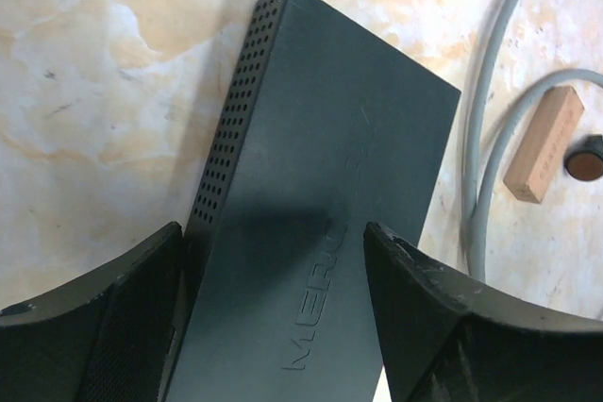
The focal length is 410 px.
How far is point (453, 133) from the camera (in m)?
0.227
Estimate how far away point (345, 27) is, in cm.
15.1
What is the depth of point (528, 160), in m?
0.250
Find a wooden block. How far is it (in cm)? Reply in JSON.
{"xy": [536, 163], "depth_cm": 24.7}
